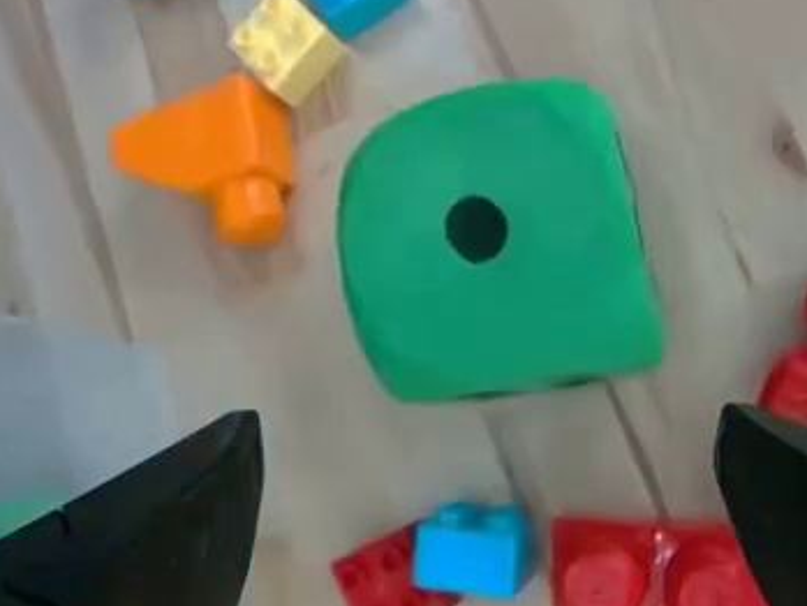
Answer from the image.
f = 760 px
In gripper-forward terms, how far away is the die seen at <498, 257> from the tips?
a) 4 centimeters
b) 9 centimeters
b
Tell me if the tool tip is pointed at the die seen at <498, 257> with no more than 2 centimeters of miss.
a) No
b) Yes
b
